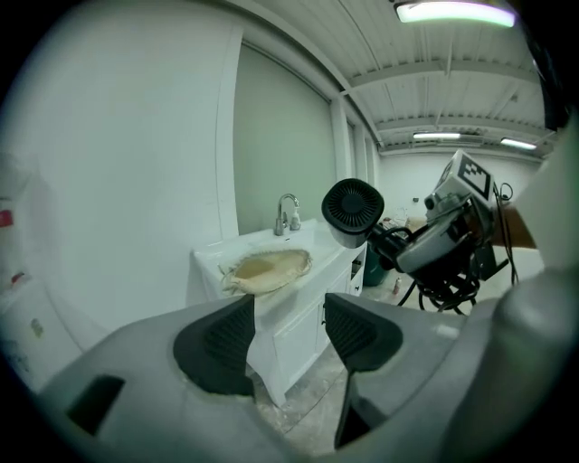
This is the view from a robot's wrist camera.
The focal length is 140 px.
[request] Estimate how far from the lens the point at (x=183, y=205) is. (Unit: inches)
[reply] 20.0 in
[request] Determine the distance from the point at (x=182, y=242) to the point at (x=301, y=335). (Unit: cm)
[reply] 63.0 cm
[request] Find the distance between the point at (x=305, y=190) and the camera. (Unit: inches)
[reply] 53.8 in
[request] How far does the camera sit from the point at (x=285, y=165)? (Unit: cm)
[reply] 113.1 cm
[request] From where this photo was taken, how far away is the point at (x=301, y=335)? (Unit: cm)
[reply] 42.8 cm
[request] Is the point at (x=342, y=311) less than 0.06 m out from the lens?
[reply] no
